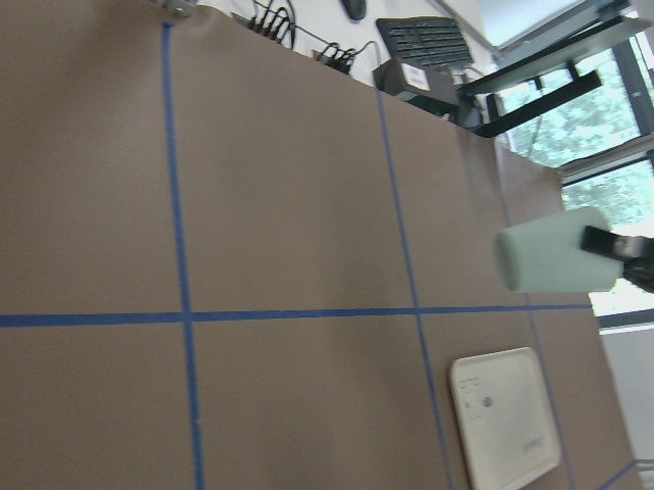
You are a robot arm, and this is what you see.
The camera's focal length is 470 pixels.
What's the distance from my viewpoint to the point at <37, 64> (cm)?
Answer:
about 45.1 cm
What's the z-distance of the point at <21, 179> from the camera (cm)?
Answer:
about 41.8 cm
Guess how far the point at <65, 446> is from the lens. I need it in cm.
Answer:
about 39.0 cm
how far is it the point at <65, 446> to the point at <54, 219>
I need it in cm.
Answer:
about 19.6 cm
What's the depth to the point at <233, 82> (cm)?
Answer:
about 61.4 cm
